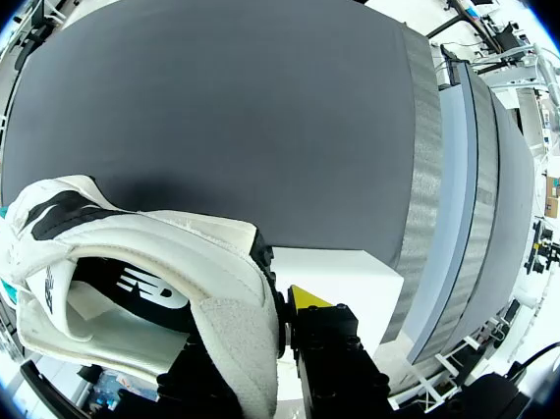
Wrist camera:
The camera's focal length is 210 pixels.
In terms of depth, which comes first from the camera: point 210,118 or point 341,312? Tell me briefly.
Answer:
Between point 210,118 and point 341,312, the one that comes first in depth is point 341,312.
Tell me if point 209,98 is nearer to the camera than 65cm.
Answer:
Yes.
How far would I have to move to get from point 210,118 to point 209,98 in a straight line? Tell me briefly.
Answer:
The vector from point 210,118 to point 209,98 has a length of 4cm.
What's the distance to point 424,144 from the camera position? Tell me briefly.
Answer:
The camera is separated from point 424,144 by 41cm.
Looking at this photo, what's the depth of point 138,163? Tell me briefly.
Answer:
Relative to the camera, point 138,163 sits at a depth of 33cm.
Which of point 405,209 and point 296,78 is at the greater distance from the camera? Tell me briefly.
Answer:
When point 405,209 and point 296,78 are compared by camera distance, the farther is point 405,209.
